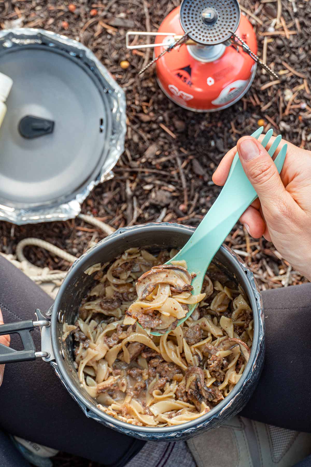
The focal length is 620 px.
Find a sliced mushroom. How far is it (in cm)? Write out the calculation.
Position in the image: (158, 278)
Edge pixels: (136, 284), (190, 277)
Size in pixels = √((190 - 136)² + (284 - 277)²) = 54 px
Real size ≈ 3.8 cm
Depth = focal length · real size / size in pixels = 620 · 3.8 / 54 = 43.6 cm
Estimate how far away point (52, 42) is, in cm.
57.4
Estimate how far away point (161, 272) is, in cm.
42.6
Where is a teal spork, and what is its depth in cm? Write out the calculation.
Position in the image: (222, 217)
Edge pixels: (154, 334), (271, 130)
Size in pixels = √((271 - 154)² + (334 - 130)²) = 235 px
Real size ≈ 16.3 cm
Depth = focal length · real size / size in pixels = 620 · 16.3 / 235 = 43.0 cm
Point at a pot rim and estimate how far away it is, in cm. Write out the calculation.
Position in the image: (235, 390)
Edge pixels: (54, 349), (263, 321)
Size in pixels = √((263 - 54)² + (349 - 321)²) = 211 px
Real size ≈ 13.3 cm
Depth = focal length · real size / size in pixels = 620 · 13.3 / 211 = 39.1 cm
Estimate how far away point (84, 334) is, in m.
0.454
